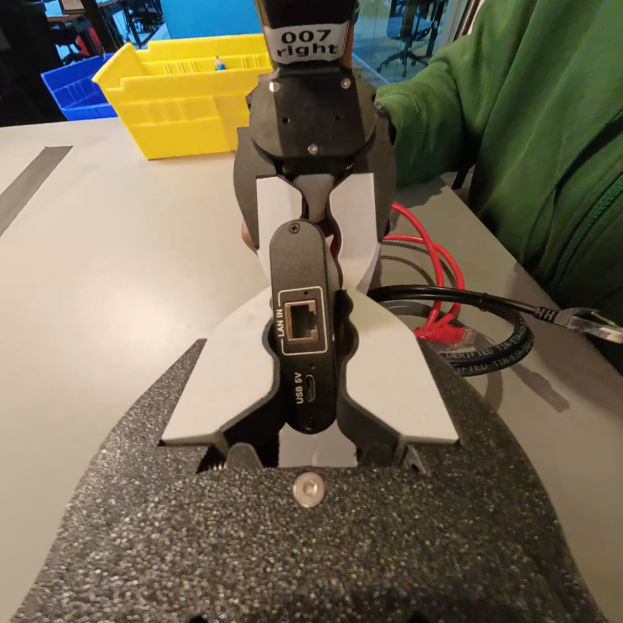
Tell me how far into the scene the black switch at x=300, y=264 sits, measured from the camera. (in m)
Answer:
about 0.096 m
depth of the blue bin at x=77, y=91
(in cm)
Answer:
about 56.4 cm
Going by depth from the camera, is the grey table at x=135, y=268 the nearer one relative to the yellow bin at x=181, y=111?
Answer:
yes
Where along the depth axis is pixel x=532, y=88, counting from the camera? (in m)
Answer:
about 0.235 m
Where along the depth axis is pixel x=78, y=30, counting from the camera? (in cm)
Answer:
about 268.1 cm
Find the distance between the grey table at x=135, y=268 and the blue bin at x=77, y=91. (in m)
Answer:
about 0.607 m
